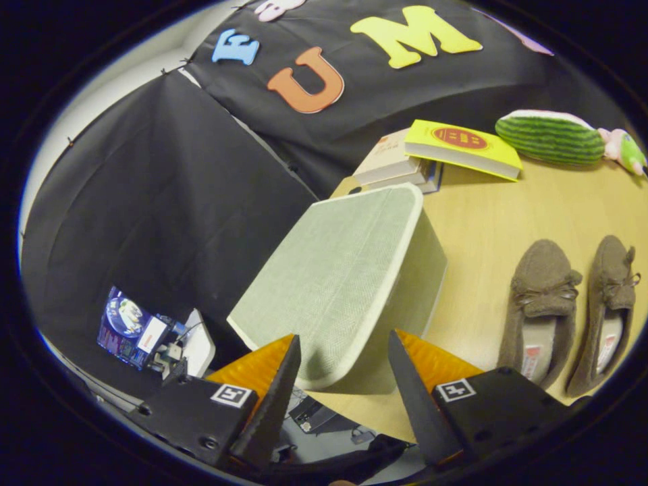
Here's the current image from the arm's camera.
1. The storage box near (x=340, y=283) and the wooden table near (x=495, y=216): which one is nearer to the camera?
storage box
2. Report the depth value at the spot at pixel (x=241, y=221). [m] Number only.
1.108
3. does the spot at pixel (x=284, y=379) sit further than 0.2 m away from the lens
Nope
4. What's the straight distance from the storage box near (x=340, y=283) over to the spot at pixel (x=468, y=144)? [m] Number only.
0.443
5. Work out how far the spot at pixel (x=223, y=308) is from the camera's viewpoint. [m] Number only.
1.102
6. Give the 3D distance separating the wooden table near (x=495, y=216) and the spot at pixel (x=223, y=308). [m] Number only.
1.276
